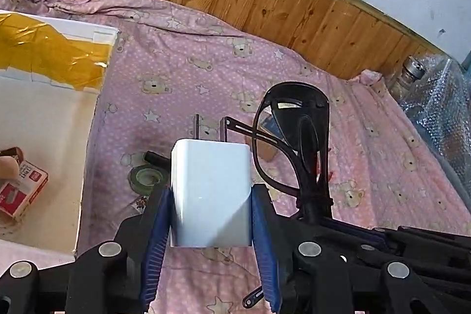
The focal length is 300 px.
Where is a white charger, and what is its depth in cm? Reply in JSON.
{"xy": [210, 172], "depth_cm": 11.3}
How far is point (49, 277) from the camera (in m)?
0.07
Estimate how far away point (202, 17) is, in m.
0.66
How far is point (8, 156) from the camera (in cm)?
27.9
